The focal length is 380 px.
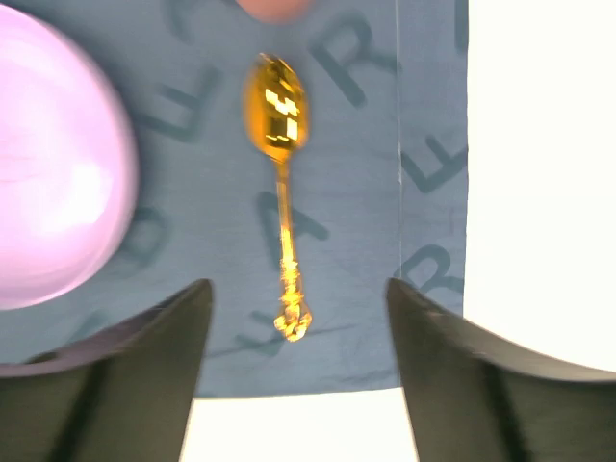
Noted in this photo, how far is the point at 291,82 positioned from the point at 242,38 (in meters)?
0.05

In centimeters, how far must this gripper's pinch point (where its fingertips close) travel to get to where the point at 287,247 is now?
13.9

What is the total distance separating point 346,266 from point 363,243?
22 mm

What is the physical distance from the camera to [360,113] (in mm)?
268

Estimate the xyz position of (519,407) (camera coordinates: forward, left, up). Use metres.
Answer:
(0.063, -0.036, -0.029)

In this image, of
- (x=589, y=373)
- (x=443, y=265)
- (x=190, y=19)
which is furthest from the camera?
(x=443, y=265)

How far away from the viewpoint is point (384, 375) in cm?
31.0

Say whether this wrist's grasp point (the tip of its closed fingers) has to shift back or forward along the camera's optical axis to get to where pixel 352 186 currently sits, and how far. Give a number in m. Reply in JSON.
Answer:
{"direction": "forward", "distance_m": 0.130}

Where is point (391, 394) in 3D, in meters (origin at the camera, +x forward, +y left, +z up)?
(0.316, -0.070, -0.135)

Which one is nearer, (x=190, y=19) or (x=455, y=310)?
(x=190, y=19)

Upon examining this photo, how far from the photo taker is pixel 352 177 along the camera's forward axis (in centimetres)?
27.8

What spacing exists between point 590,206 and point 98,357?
0.34m

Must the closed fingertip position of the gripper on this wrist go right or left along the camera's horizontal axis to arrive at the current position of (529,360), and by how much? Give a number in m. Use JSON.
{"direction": "right", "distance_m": 0.048}

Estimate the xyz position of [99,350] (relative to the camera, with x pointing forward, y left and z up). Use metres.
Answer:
(0.079, 0.044, -0.025)

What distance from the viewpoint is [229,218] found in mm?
281

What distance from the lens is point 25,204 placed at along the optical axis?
0.27 metres

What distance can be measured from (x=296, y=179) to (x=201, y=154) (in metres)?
0.07

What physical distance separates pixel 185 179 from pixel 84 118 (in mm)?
79

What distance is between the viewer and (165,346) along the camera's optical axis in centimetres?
10.3

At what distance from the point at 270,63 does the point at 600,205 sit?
0.27 meters

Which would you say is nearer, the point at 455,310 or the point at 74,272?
the point at 74,272

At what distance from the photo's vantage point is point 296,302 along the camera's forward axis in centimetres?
29.5

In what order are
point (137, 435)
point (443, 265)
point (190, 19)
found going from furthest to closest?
1. point (443, 265)
2. point (190, 19)
3. point (137, 435)

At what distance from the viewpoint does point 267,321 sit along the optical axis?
299 millimetres

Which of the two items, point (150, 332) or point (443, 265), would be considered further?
point (443, 265)

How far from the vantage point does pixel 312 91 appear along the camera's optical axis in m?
0.26

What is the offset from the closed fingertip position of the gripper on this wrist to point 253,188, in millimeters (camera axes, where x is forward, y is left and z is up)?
(127, 36, 54)
